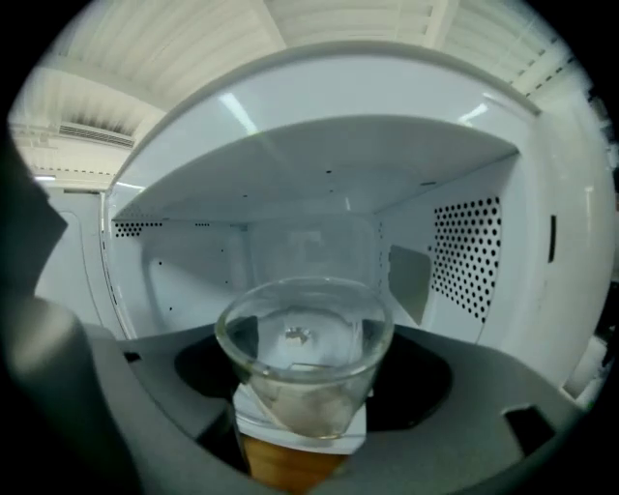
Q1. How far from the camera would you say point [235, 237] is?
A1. The depth is 12.6 in.

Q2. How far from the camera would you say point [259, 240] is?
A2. The depth is 14.4 in.

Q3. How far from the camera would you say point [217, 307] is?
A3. The depth is 9.7 in.

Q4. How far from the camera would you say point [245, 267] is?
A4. The depth is 13.7 in.

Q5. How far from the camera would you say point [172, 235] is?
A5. The depth is 6.7 in.

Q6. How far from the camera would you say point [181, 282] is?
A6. The depth is 7.1 in.

